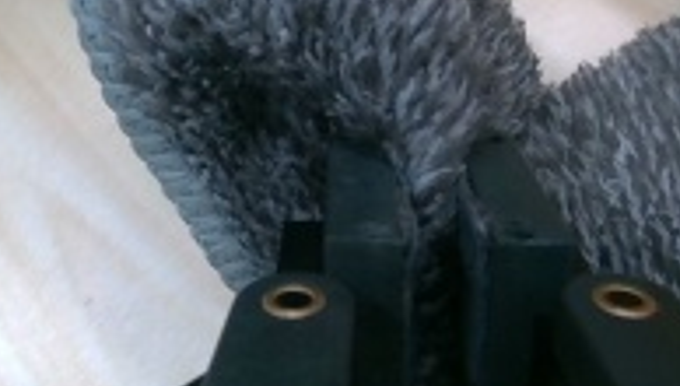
<question>Calculate the distance from pixel [22, 33] to pixel [33, 159]. Answer in m.</question>
<answer>Roughly 0.035 m.</answer>
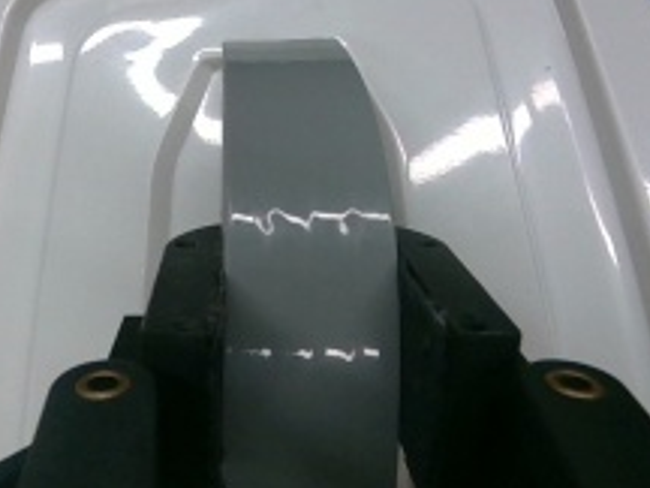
<question>Calculate the distance from the white lid at pixel [58, 176] to pixel [449, 233]. Answer in m.</question>
<answer>Roughly 0.090 m.</answer>
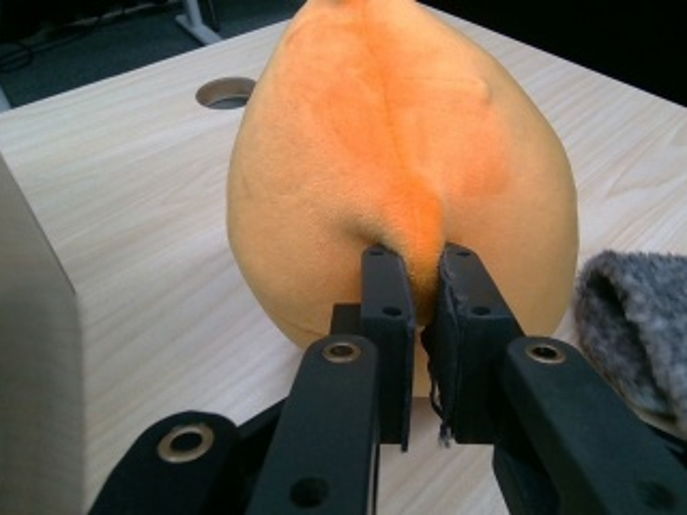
<question>Calculate the distance from the orange plush toy at pixel [404, 162] to the worktop at pixel [147, 202]. Answer in m.</question>
<answer>Roughly 0.218 m.</answer>
